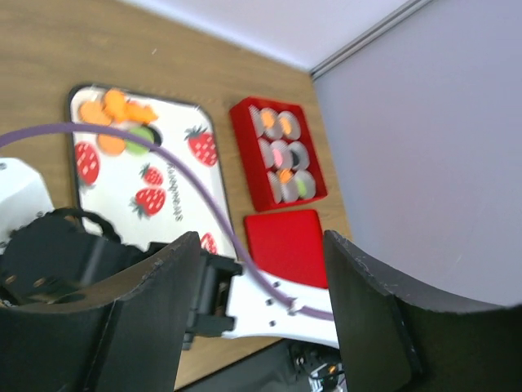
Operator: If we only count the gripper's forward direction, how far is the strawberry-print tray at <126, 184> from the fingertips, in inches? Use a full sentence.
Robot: Counting only the direction the gripper points, the strawberry-print tray at <126, 184> is ahead of the jaw tips by 10.4 in.
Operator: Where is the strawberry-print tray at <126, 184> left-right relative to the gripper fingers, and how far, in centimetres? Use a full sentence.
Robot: The lateral shift required before the jaws line up with the strawberry-print tray at <126, 184> is 22.0 cm to the left.
